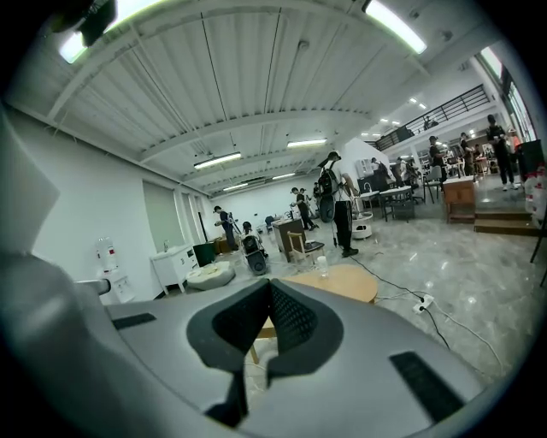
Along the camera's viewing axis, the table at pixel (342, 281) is 77cm out.
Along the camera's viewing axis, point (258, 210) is 486cm out.
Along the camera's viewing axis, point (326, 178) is 190cm out.
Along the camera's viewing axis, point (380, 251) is 165cm out.
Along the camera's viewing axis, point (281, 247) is 270cm out.
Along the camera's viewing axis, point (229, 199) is 480cm out.
